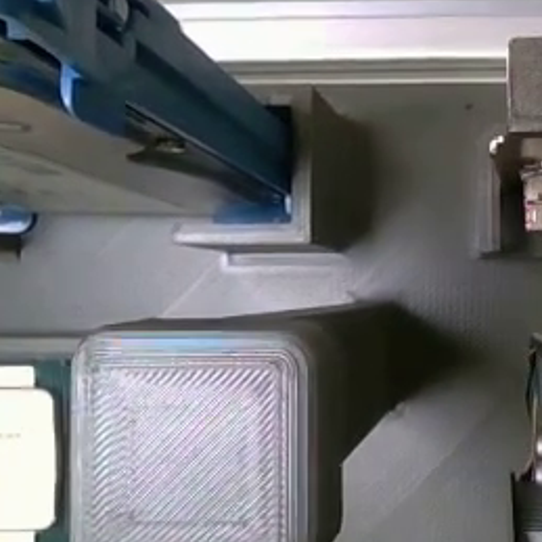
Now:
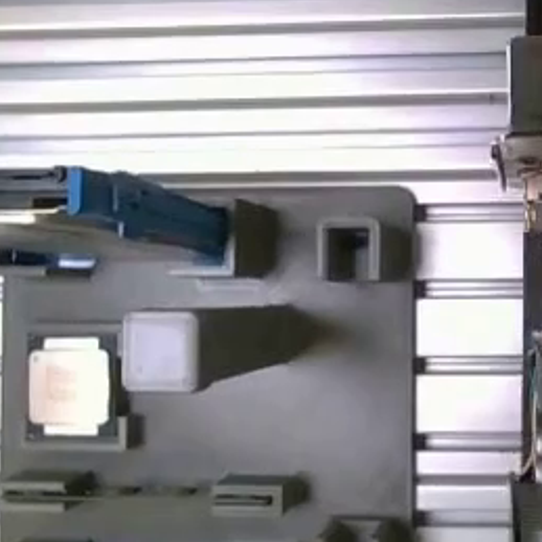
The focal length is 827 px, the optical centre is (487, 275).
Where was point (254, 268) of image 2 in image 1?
[336, 232]
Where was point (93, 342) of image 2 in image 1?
[24, 373]
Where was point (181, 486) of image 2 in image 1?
out of view
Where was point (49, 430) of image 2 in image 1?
out of view
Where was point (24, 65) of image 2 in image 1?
out of view
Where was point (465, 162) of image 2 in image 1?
out of view
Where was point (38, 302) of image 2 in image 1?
out of view
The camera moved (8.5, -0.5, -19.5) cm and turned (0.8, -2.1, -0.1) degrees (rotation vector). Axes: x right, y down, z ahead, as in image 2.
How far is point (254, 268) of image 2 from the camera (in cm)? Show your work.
In image 1: (336, 232)
Lens distortion: small
Without the rotation = (336, 232) rotated by (-0.8, 2.1, 0.1) degrees = (367, 244)
Disparity in x = 367 - 254 = 113 px
Pixels from centre = 367 - 487 = -120 px
Depth = (focal length · move right - pixels from centre · move ahead) / disparity = (827 · 8.5 - (-120) · (-19.5)) / 113 = (7029.5 - 2340) / 113 = 4689.5 / 113 = 41.5 cm
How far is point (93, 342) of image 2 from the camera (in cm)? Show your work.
In image 1: (24, 373)
Lens distortion: small
Without the rotation = (24, 373) rotated by (-0.8, 2.1, 0.1) degrees = (62, 382)
Disparity in y = 382 - 342 = 40 px
Pixels from centre = 382 - 275 = 107 px
Depth = (focal length · move down - pixels from centre · move ahead) / disparity = (827 · (-0.5) - 107 · (-19.5)) / 40 = (-413.5 - (-2086.5)) / 40 = 1673 / 40 = 41.8 cm
